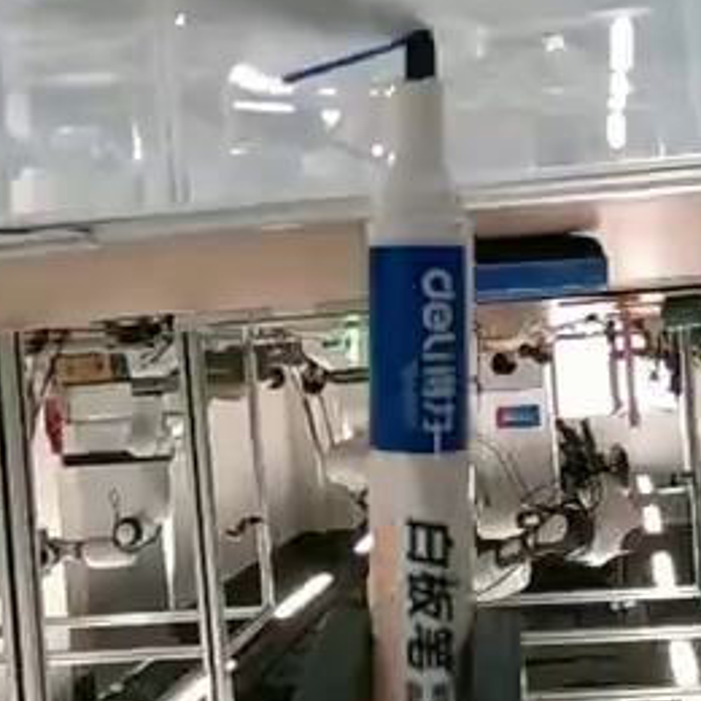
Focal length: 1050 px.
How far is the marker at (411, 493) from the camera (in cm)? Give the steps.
Real size ≈ 1.3 cm
Edge pixels: (370, 493), (470, 493)
Size in pixels = 470 - 370 = 100 px
Distance from the camera = focal length × real size / size in pixels = 1050 × 1.3 / 100 = 13.7 cm
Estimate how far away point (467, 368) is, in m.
0.14
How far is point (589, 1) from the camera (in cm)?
14.7
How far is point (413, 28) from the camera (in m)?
0.15
